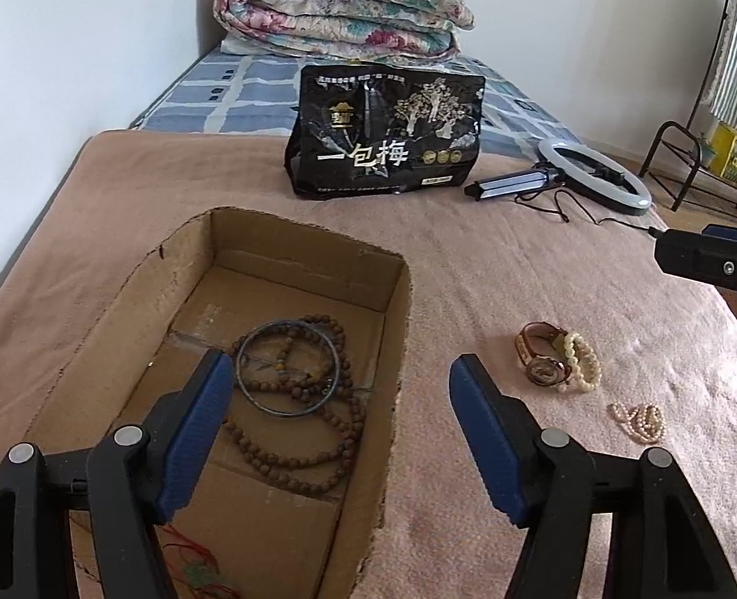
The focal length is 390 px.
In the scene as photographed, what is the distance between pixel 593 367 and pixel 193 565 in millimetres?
348

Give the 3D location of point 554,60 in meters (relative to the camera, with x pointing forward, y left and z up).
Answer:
(1.423, -0.891, 1.064)

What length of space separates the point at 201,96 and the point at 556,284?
707mm

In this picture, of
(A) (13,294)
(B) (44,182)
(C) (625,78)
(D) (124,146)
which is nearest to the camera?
(A) (13,294)

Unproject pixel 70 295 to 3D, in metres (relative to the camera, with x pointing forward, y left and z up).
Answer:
(0.268, 0.254, -0.003)

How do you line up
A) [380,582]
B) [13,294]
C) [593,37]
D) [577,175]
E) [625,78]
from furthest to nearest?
[625,78], [593,37], [577,175], [13,294], [380,582]

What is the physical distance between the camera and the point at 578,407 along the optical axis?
0.290 meters

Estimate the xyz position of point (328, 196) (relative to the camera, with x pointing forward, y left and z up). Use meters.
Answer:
(0.432, 0.045, 0.116)

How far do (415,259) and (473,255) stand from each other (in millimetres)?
68

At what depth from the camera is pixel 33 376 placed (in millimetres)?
211

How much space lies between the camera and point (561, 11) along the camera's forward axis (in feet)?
4.078

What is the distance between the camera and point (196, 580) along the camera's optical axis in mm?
160

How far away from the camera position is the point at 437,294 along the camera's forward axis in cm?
35.6

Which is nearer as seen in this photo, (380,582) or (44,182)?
(380,582)

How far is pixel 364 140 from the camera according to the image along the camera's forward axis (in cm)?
40.2

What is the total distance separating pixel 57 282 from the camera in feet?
0.896

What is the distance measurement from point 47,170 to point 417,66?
40.01 inches

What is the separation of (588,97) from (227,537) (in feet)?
7.019

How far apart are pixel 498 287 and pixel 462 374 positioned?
29.0 centimetres

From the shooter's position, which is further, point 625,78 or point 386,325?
point 625,78

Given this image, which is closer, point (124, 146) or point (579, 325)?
point (579, 325)

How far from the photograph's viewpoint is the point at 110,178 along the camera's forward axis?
385 mm

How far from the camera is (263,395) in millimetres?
250
